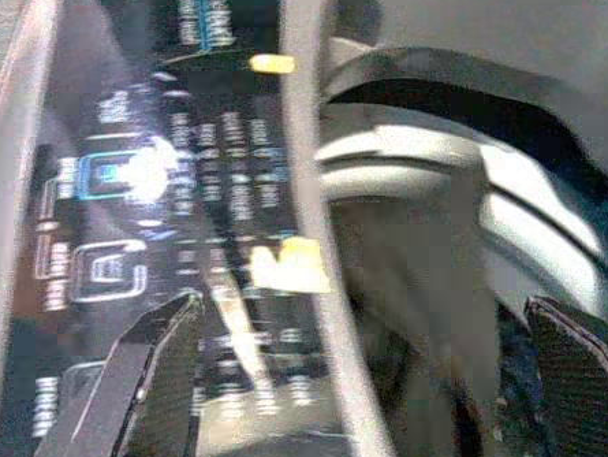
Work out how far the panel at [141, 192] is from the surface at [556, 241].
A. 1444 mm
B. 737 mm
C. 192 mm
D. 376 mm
D.
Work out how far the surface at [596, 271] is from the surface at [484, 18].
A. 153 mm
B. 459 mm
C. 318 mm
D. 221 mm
D.
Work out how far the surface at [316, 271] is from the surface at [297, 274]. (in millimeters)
6 mm.
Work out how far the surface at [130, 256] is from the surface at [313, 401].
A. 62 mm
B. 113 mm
A.
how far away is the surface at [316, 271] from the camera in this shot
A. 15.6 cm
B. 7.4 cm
A.
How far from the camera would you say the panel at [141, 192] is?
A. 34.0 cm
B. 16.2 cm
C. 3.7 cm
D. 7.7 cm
B.
